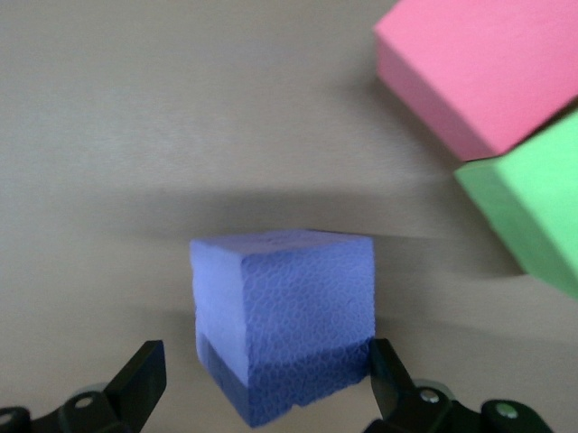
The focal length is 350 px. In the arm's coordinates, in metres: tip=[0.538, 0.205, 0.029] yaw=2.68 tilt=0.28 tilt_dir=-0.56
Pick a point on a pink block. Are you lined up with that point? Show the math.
Pink block: pixel (484, 68)
Where the gripper would land: (268, 344)
Error right in the picture ≈ 0.082 m
Error up in the picture ≈ 0.110 m
Picture right, in the arm's axes = (cos(yaw), sin(yaw)) = (cos(2.68), sin(2.68)) = (-0.895, 0.445)
Picture up, in the arm's axes = (-sin(yaw), cos(yaw)) = (-0.445, -0.895)
Move = error right × picture right + error up × picture up = 0.082 × (-0.895, 0.445) + 0.110 × (-0.445, -0.895) = (-0.122, -0.062) m
New position = tip + move = (0.538, 0.205) + (-0.122, -0.062) = (0.416, 0.143) m
Distance to move = √((-0.122)² + (-0.062)²) = 0.137 m
Lined up (within 0.02 m)? 0.137 ≥ 0.02, so no
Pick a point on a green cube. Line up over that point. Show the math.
Green cube: pixel (525, 189)
Where the gripper would land: (268, 344)
Error right in the picture ≈ 0.093 m
Error up in the picture ≈ 0.072 m
Picture right, in the arm's axes = (cos(yaw), sin(yaw)) = (cos(2.68), sin(2.68)) = (-0.895, 0.445)
Picture up, in the arm's axes = (-sin(yaw), cos(yaw)) = (-0.445, -0.895)
Move = error right × picture right + error up × picture up = 0.093 × (-0.895, 0.445) + 0.072 × (-0.445, -0.895) = (-0.115, -0.023) m
New position = tip + move = (0.538, 0.205) + (-0.115, -0.023) = (0.423, 0.182) m
Distance to move = √((-0.115)² + (-0.023)²) = 0.117 m
Lined up before the move (within 0.02 m)? 0.117 ≥ 0.02, so no
